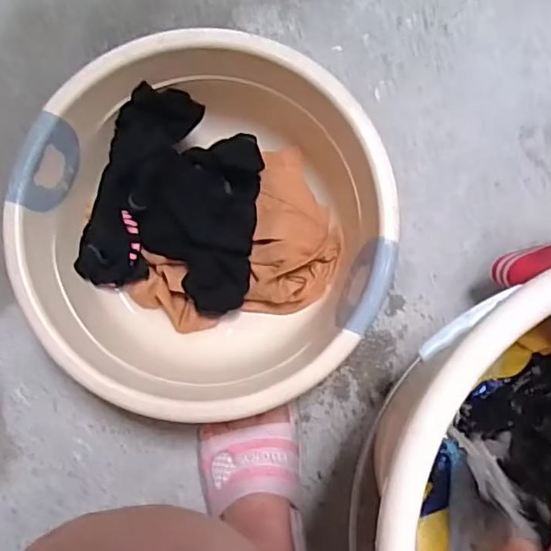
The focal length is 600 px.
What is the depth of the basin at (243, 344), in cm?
54.2
